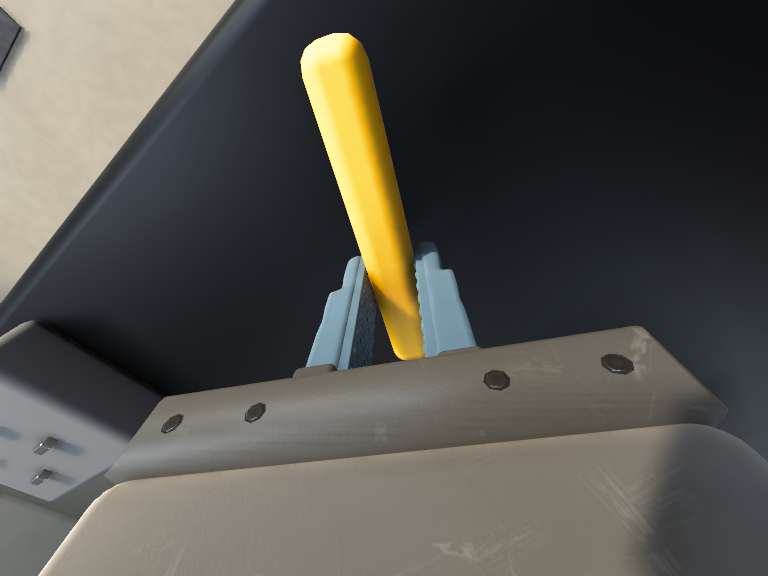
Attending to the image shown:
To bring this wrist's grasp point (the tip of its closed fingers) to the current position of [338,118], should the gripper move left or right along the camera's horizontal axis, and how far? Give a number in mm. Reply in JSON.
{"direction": "left", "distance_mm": 20}

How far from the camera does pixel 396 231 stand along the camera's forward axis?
12.0 cm

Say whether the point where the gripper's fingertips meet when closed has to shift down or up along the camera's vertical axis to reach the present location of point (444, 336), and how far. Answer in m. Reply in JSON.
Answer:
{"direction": "down", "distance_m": 0.025}

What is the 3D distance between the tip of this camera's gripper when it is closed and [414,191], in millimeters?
52

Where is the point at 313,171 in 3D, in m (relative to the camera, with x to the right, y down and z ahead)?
(-0.040, -0.066, 0.171)

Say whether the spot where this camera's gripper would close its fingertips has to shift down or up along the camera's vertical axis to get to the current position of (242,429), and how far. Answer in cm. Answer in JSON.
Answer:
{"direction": "down", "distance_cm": 4.0}

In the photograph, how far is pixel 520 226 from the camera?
7.30 inches

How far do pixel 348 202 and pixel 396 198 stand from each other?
0.018 meters

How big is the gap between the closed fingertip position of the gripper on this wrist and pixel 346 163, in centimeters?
6.0

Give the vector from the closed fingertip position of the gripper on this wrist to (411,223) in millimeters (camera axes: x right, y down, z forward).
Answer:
(11, -29, 34)

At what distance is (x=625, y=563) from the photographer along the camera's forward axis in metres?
0.033

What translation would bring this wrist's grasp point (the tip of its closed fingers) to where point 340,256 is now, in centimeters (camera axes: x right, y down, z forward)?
(-3.4, -1.0, 4.8)

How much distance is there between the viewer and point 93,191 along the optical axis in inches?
7.29

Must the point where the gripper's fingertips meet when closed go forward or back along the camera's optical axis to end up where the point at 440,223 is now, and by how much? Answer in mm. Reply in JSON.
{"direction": "forward", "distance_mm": 34}

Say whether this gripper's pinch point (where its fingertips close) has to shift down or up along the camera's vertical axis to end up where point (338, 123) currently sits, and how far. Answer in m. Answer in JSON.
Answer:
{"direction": "up", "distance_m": 0.043}

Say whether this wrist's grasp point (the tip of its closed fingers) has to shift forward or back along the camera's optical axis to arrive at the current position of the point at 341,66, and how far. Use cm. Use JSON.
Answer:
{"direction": "back", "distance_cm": 6.1}

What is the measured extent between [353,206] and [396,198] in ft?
0.055

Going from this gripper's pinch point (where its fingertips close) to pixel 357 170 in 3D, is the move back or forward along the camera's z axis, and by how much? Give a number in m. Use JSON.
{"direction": "back", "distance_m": 0.046}

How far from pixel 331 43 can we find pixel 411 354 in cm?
12.8

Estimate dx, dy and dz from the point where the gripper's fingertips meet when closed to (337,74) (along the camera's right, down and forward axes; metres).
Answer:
(-0.020, -0.054, -0.060)
